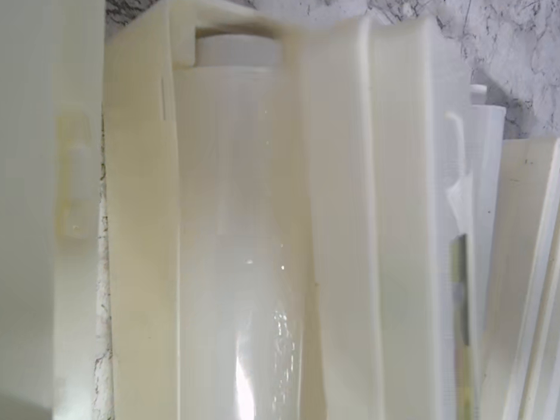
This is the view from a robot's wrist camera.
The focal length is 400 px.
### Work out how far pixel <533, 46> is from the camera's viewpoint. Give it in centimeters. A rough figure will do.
approx. 51 cm

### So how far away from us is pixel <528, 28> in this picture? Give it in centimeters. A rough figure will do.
approx. 49 cm

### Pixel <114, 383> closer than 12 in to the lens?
yes

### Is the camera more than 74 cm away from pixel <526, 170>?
no

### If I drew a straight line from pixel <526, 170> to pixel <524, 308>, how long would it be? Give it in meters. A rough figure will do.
approx. 0.11 m

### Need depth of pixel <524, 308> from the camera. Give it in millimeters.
approx. 373 mm

